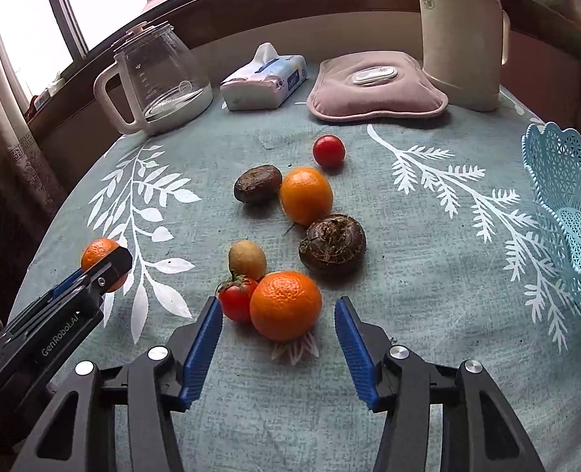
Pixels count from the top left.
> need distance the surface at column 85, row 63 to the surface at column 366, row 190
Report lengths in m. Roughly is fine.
Approximately 0.94 metres.
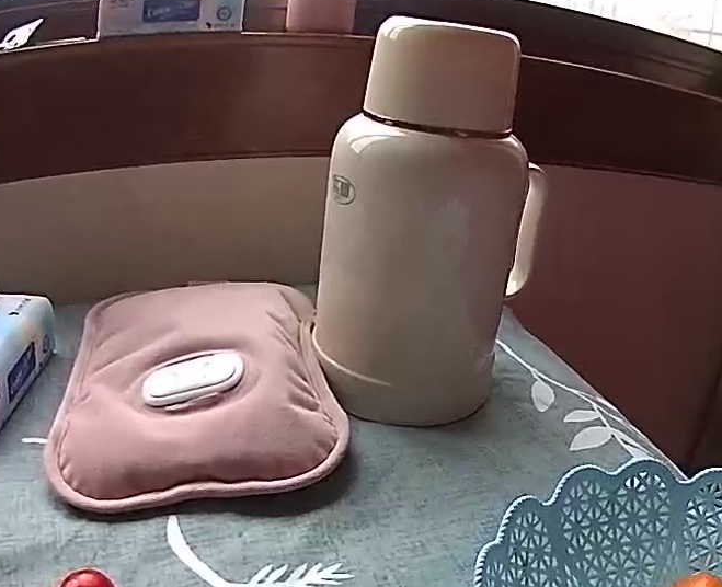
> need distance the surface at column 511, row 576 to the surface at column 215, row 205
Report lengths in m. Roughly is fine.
Approximately 0.45 metres.
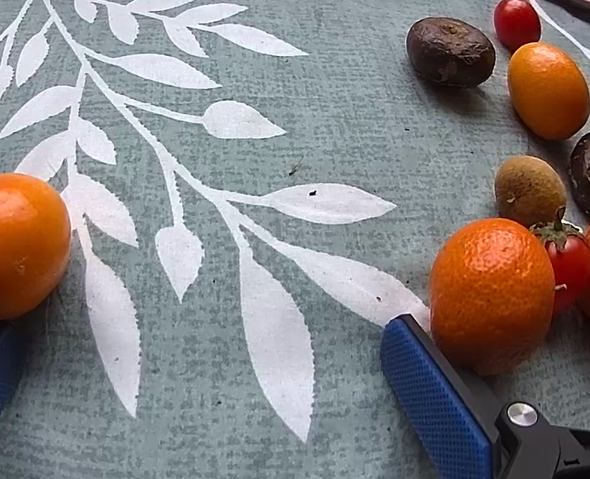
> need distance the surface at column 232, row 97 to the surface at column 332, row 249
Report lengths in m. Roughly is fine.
Approximately 0.07 metres.
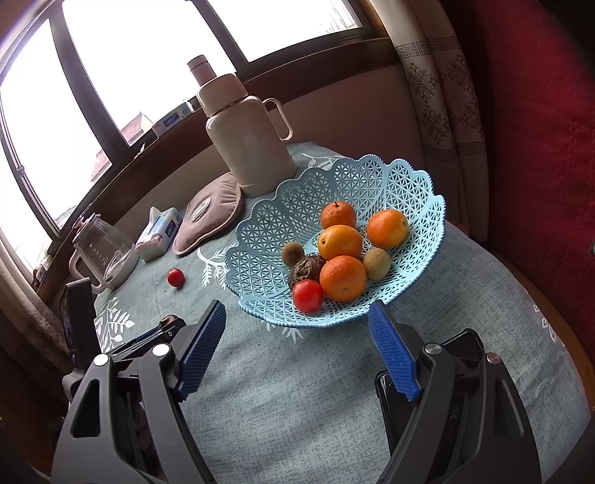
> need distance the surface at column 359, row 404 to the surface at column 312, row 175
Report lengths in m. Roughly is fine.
Approximately 0.26 metres.
